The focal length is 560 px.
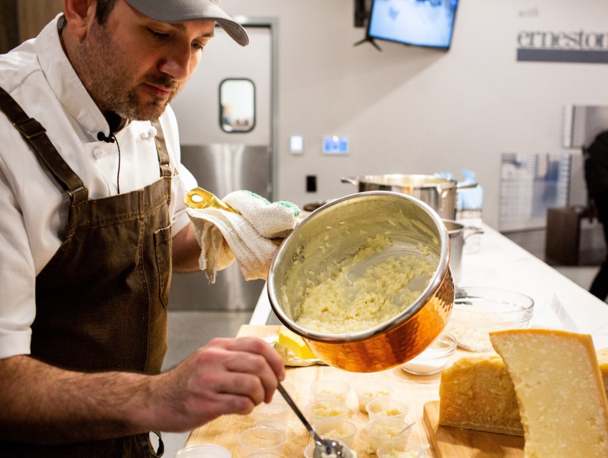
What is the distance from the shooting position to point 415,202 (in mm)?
1193

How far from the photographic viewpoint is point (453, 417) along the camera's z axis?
1.24 m

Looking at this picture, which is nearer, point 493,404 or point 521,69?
point 493,404

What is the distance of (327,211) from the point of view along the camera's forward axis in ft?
4.25

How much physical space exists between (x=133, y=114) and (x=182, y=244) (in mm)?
535

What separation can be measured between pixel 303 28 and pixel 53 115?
11.9 feet

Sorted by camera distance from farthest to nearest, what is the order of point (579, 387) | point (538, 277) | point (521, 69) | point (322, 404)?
point (521, 69), point (538, 277), point (322, 404), point (579, 387)

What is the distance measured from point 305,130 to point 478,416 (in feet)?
12.0

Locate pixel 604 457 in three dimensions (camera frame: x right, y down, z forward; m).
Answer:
(0.54, 0.41, 1.01)

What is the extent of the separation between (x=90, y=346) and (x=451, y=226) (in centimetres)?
141

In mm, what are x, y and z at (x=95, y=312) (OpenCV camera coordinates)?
(-484, 195, 1301)

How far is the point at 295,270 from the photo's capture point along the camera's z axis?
4.25 feet

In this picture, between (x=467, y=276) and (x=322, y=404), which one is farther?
(x=467, y=276)

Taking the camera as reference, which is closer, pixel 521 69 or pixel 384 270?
pixel 384 270

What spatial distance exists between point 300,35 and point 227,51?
617 mm

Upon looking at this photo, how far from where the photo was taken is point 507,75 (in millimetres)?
4617

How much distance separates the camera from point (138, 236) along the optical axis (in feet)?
4.50

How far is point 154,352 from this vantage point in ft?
4.94

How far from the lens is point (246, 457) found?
1105 mm

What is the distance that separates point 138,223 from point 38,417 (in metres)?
0.52

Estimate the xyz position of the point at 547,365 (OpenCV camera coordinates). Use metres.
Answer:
(0.47, 0.26, 1.08)

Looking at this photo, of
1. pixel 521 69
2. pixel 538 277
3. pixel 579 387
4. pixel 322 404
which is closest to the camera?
pixel 579 387

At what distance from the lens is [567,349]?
3.49 ft
